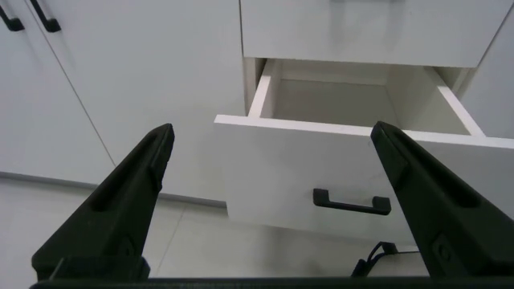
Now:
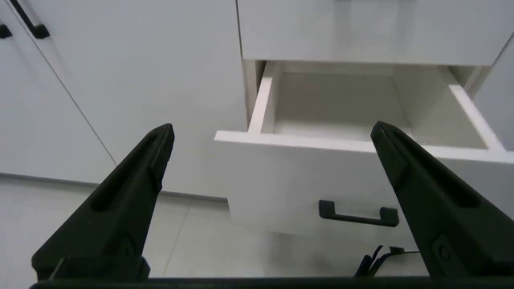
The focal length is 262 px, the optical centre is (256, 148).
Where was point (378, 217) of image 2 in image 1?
[371, 205]
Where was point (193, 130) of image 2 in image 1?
[193, 128]
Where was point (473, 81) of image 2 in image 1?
[460, 84]
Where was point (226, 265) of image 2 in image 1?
[219, 268]
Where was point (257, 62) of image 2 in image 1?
[257, 61]
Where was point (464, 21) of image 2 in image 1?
[449, 25]
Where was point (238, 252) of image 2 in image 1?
[231, 256]
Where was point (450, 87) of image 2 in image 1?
[439, 88]
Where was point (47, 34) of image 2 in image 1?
[58, 29]
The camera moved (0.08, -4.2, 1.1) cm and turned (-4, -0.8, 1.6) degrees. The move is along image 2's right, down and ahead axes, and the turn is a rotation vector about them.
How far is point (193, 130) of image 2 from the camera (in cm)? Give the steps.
Match in image 1: (193, 128)
Lens distortion: small
Corrected for the turn = (193, 128) rotated by (4, 0.8, -1.6) degrees = (196, 111)
Parallax in y = 111 - 130 = -19 px
Pixels from centre = 111 - 148 = -37 px
Depth = (focal length * move down - pixels from centre * move ahead) / parallax = (262 * (-4.2) - (-37) * 1.1) / (-19) = (-1100.4 - (-40.7)) / (-19) = -1059.7 / (-19) = 55.8 cm
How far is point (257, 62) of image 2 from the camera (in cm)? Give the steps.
Match in image 1: (257, 61)
Lens distortion: small
Corrected for the turn = (257, 61) rotated by (4, 0.8, -1.6) degrees = (258, 40)
Parallax in y = 40 - 62 = -22 px
Pixels from centre = 40 - 148 = -108 px
Depth = (focal length * move down - pixels from centre * move ahead) / parallax = (262 * (-4.2) - (-108) * 1.1) / (-22) = (-1100.4 - (-118.8)) / (-22) = -981.6 / (-22) = 44.6 cm
